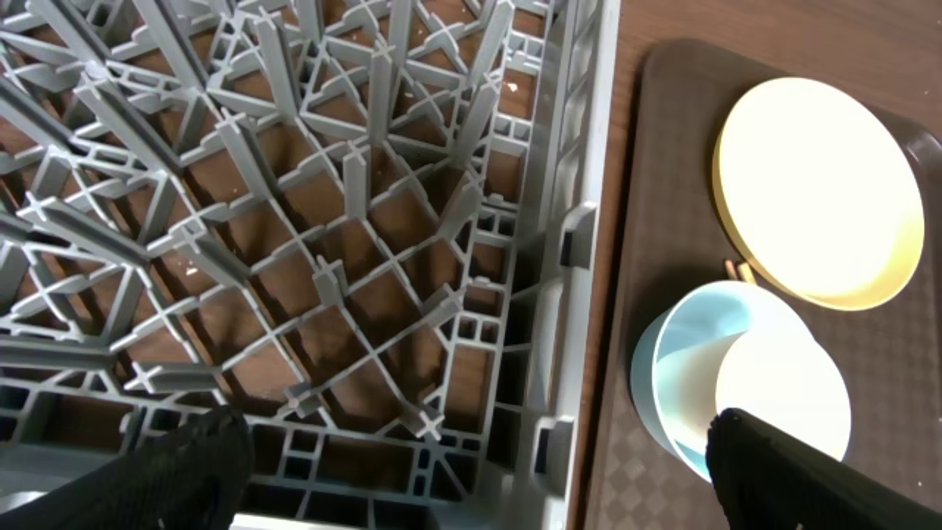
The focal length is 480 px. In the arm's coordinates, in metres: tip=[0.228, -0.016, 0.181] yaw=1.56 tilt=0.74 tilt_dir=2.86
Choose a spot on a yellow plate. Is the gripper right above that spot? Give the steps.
Yellow plate: at (816, 192)
Going straight down, the gripper lands at: (393, 404)
Gap right in the image ≈ 0.321 m
Gap up in the image ≈ 0.163 m
Image right, in the arm's axes = (cos(yaw), sin(yaw)) = (cos(1.56), sin(1.56)) = (0.011, 1.000)
Image up, in the arm's axes = (-sin(yaw), cos(yaw)) = (-1.000, 0.011)
Move = gap right · image right + gap up · image up = 0.321 · (0.011, 1.000) + 0.163 · (-1.000, 0.011) = (-0.159, 0.323) m
Goal = tip + move = (0.228, -0.016) + (-0.159, 0.323) = (0.069, 0.307) m
Length of the move = √((-0.159)² + 0.323²) = 0.360 m
Lined up (within 0.02 m)? 0.360 ≥ 0.02, so no
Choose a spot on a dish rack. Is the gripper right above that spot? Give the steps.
Dish rack: at (299, 215)
Going straight down, the gripper lands at: (393, 404)
Gap right in the image ≈ -0.062 m
Gap up in the image ≈ 0.108 m
Image right, in the arm's axes = (cos(yaw), sin(yaw)) = (cos(1.56), sin(1.56)) = (0.011, 1.000)
Image up, in the arm's axes = (-sin(yaw), cos(yaw)) = (-1.000, 0.011)
Move = gap right · image right + gap up · image up = -0.062 · (0.011, 1.000) + 0.108 · (-1.000, 0.011) = (-0.109, -0.061) m
Goal = tip + move = (0.228, -0.016) + (-0.109, -0.061) = (0.119, -0.077) m
Length of the move = √((-0.109)² + (-0.061)²) = 0.125 m
Lined up (within 0.02 m)? 0.125 ≥ 0.02, so no
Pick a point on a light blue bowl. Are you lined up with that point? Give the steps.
Light blue bowl: at (727, 308)
Going straight down, the gripper lands at: (393, 404)
Gap right in the image ≈ 0.204 m
Gap up in the image ≈ 0.061 m
Image right, in the arm's axes = (cos(yaw), sin(yaw)) = (cos(1.56), sin(1.56)) = (0.011, 1.000)
Image up, in the arm's axes = (-sin(yaw), cos(yaw)) = (-1.000, 0.011)
Move = gap right · image right + gap up · image up = 0.204 · (0.011, 1.000) + 0.061 · (-1.000, 0.011) = (-0.059, 0.205) m
Goal = tip + move = (0.228, -0.016) + (-0.059, 0.205) = (0.169, 0.189) m
Length of the move = √((-0.059)² + 0.205²) = 0.213 m
Lined up (within 0.02 m)? 0.213 ≥ 0.02, so no
